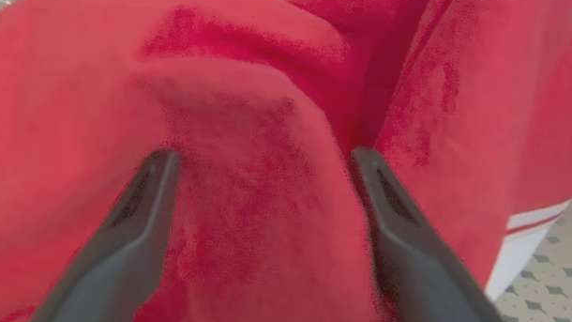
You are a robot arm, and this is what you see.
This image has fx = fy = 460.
* **the spot at pixel (466, 163) depth estimate:** 4.2 inches
* **camera range to the spot at pixel (434, 61):** 4.0 inches
* **camera depth of the spot at pixel (469, 163):** 4.2 inches
* **depth reading for the spot at pixel (461, 232):** 4.4 inches
* **the spot at pixel (525, 65) z distance from camera:** 3.9 inches
* **the spot at pixel (470, 86) camera distance:** 3.9 inches
